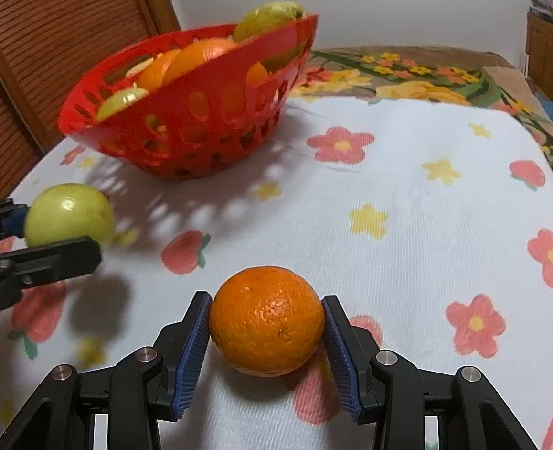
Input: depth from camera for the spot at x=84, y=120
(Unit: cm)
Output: It's roughly 21.9 cm from the lens.
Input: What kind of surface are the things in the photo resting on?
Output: A table with a patterned white cloth
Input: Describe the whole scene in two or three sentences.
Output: An orange fruit sits between the dark jaws of a gripper on a table with a white cloth patterned with flowers and strawberries. Behind it is a red basket with holes in its sides, holding several fruits. A green, round fruit is at the left, partly behind a dark mechanical part.
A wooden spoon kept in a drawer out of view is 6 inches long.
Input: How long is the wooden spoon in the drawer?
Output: 6 inches
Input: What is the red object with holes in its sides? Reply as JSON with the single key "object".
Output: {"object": "basket"}
